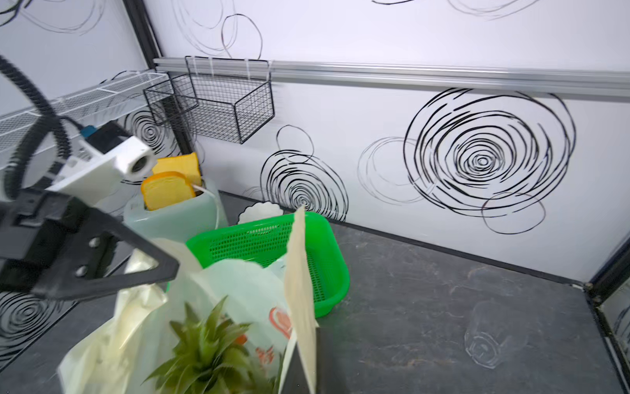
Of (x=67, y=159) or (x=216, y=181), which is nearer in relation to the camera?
(x=67, y=159)

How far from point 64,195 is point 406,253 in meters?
0.69

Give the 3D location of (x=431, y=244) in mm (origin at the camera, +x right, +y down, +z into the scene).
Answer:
(326, 124, 735)

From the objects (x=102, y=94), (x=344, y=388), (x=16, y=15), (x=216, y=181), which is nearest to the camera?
(x=344, y=388)

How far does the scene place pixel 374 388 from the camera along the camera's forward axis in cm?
48.2

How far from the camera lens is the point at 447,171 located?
2.078ft

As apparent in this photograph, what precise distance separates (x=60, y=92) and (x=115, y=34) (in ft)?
0.64

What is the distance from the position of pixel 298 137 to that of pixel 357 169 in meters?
0.19

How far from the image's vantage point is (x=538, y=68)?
17.95 inches

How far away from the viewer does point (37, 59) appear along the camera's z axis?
1.751ft

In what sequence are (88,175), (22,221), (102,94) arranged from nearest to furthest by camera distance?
1. (22,221)
2. (88,175)
3. (102,94)

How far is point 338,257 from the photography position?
1.912 feet

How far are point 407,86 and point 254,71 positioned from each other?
354 mm

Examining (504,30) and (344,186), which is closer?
(504,30)

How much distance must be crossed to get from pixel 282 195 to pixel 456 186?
522 mm

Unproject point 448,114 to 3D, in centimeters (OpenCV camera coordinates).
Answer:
(28.9, -16.7, 56.6)

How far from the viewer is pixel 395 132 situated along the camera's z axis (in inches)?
24.95

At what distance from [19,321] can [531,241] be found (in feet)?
3.98

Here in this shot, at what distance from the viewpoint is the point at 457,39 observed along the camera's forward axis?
478mm

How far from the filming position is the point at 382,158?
26.92 inches

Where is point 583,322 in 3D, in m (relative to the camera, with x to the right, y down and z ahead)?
(0.560, 0.243, 0.553)

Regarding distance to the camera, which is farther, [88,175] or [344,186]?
[344,186]

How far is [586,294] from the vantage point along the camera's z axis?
60.6 centimetres
